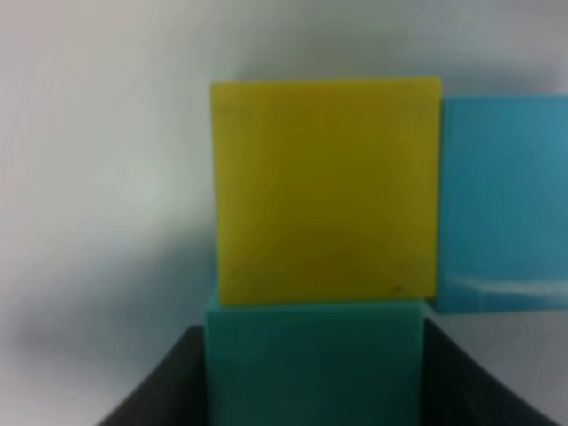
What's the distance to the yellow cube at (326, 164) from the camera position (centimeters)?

10.1

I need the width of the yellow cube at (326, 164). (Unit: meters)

0.042

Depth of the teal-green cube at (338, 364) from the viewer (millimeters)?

110

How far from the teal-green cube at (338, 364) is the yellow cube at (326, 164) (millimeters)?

41

